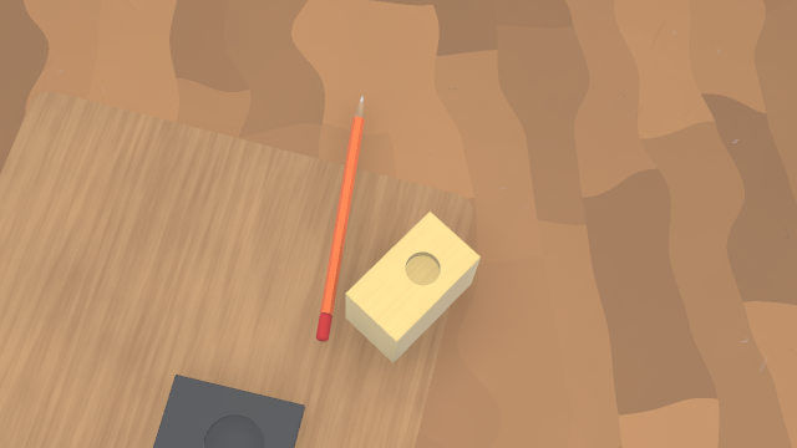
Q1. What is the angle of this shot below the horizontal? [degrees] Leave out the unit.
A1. 70

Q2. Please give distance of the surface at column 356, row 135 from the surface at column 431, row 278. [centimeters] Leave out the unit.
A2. 11.1

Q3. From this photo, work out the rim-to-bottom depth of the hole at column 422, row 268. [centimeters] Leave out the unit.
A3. 0.6

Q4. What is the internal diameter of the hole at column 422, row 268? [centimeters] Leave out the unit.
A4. 1.8

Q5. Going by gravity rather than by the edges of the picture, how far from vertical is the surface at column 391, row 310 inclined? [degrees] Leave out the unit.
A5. 90

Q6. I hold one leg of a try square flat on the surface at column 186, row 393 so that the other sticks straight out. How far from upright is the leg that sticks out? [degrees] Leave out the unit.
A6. 0

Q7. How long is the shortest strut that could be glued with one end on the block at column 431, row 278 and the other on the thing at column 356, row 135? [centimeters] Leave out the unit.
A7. 0.7

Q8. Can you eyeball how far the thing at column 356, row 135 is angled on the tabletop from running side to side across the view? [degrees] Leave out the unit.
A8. 82

